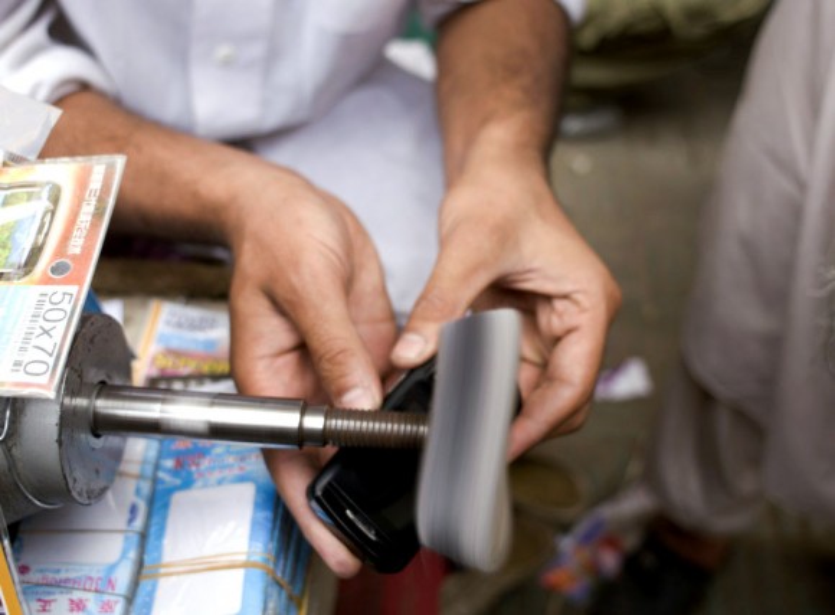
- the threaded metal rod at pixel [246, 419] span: 0.158 m.
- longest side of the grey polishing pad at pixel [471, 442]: 0.098 m.
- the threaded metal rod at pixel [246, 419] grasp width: 0.020 m.
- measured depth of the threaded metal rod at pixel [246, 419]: 0.614 m.
